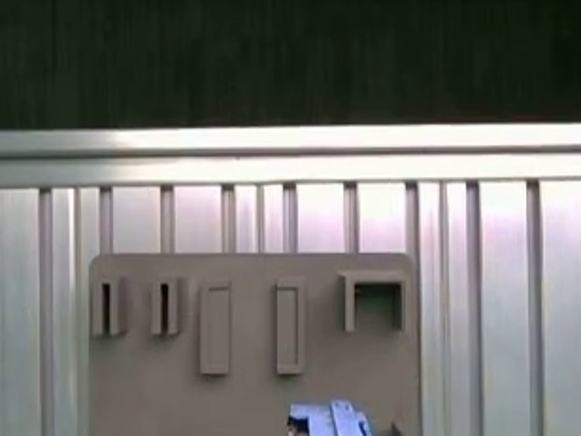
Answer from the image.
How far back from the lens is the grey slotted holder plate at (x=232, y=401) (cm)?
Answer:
Around 47 centimeters.
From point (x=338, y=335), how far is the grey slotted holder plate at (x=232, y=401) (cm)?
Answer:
Around 8 centimeters.
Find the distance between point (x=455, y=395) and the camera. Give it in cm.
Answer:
Around 48 centimeters.
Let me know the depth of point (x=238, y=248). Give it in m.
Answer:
Around 0.48 meters.
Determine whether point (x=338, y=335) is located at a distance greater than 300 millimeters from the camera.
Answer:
Yes.
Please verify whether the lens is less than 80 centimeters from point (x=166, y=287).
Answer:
Yes.
